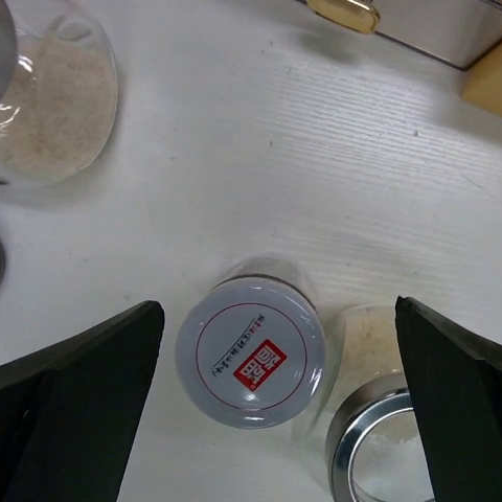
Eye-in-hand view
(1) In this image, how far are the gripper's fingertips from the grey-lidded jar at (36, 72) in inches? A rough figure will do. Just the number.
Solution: 6
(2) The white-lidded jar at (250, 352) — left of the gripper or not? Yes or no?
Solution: yes
